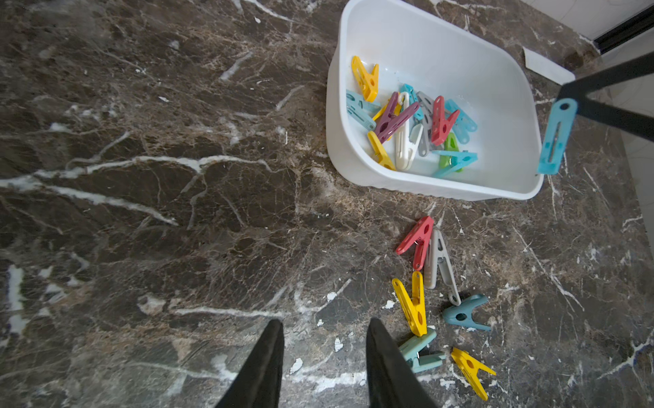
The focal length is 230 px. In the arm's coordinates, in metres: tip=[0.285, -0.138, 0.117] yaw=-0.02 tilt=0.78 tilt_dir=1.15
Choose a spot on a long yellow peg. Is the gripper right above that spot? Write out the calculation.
Long yellow peg: pixel (369, 80)
Where the gripper would land: (278, 297)
Gap right in the picture: about 0.080 m
Gap up in the picture: about 0.199 m
Picture right, in the arm's axes = (cos(yaw), sin(yaw)) = (cos(-0.02), sin(-0.02)) = (1.000, -0.020)
Picture up, in the arm's axes = (-sin(yaw), cos(yaw)) = (0.020, 1.000)
Move = gap right * picture right + gap up * picture up = 0.080 * (1.000, -0.020) + 0.199 * (0.020, 1.000) = (0.084, 0.197) m
Goal = tip + move = (0.285, -0.138) + (0.084, 0.197) = (0.369, 0.059) m
Length of the move = sqrt(0.084^2 + 0.197^2) = 0.214 m
Lined up (within 0.02 m)? 0.214 >= 0.02, so no
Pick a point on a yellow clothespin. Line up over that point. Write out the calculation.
Yellow clothespin: pixel (468, 364)
Where the gripper would land: (278, 297)
Gap right in the picture: about 0.200 m
Gap up in the picture: about -0.072 m
Picture right, in the arm's axes = (cos(yaw), sin(yaw)) = (cos(-0.02), sin(-0.02)) = (1.000, -0.020)
Picture up, in the arm's axes = (-sin(yaw), cos(yaw)) = (0.020, 1.000)
Move = gap right * picture right + gap up * picture up = 0.200 * (1.000, -0.020) + (-0.072) * (0.020, 1.000) = (0.199, -0.076) m
Goal = tip + move = (0.285, -0.138) + (0.199, -0.076) = (0.484, -0.214) m
Length of the move = sqrt(0.199^2 + (-0.076)^2) = 0.213 m
Already lined up (within 0.02 m)? 0.213 >= 0.02, so no
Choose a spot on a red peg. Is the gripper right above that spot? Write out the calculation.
Red peg: pixel (419, 237)
Where the gripper would land: (278, 297)
Gap right in the picture: about 0.142 m
Gap up in the picture: about 0.050 m
Picture right, in the arm's axes = (cos(yaw), sin(yaw)) = (cos(-0.02), sin(-0.02)) = (1.000, -0.020)
Picture up, in the arm's axes = (-sin(yaw), cos(yaw)) = (0.020, 1.000)
Move = gap right * picture right + gap up * picture up = 0.142 * (1.000, -0.020) + 0.050 * (0.020, 1.000) = (0.143, 0.047) m
Goal = tip + move = (0.285, -0.138) + (0.143, 0.047) = (0.428, -0.091) m
Length of the move = sqrt(0.143^2 + 0.047^2) = 0.151 m
Lined up (within 0.02 m)? 0.151 >= 0.02, so no
